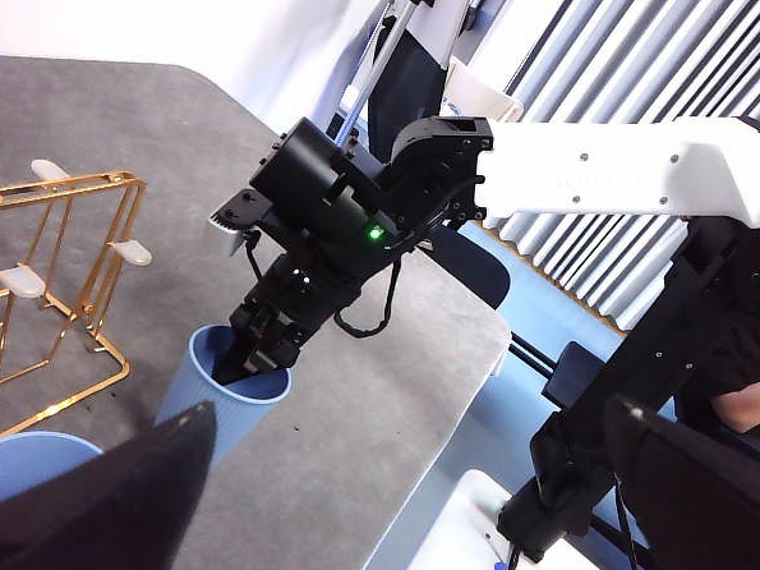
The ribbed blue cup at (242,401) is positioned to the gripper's left.
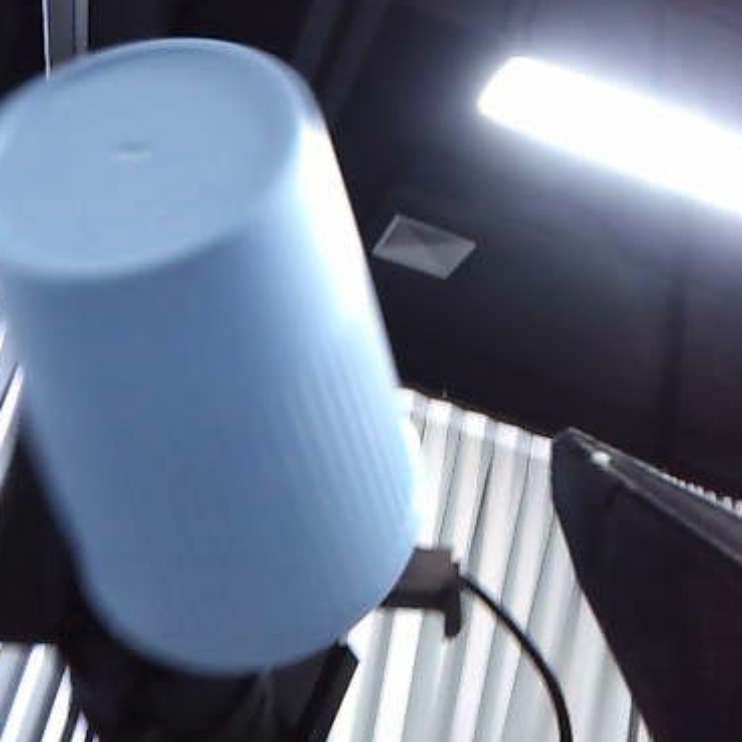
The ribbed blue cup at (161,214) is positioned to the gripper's left.
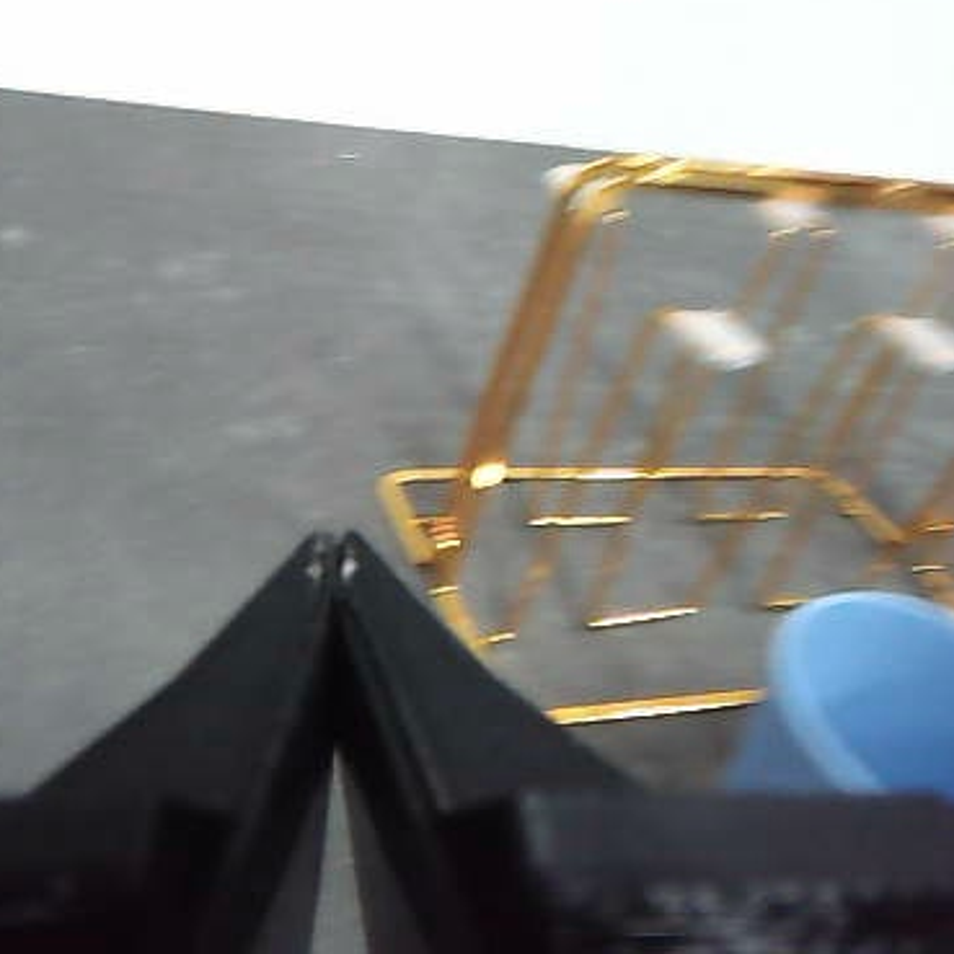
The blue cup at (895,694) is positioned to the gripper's right.
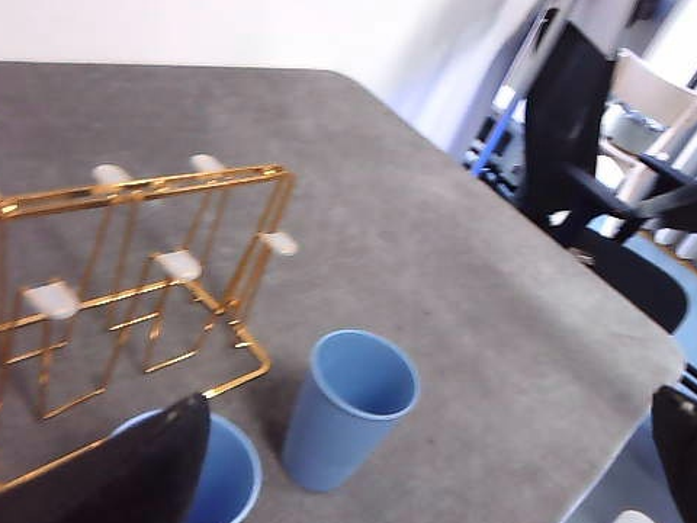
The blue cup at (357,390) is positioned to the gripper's left.
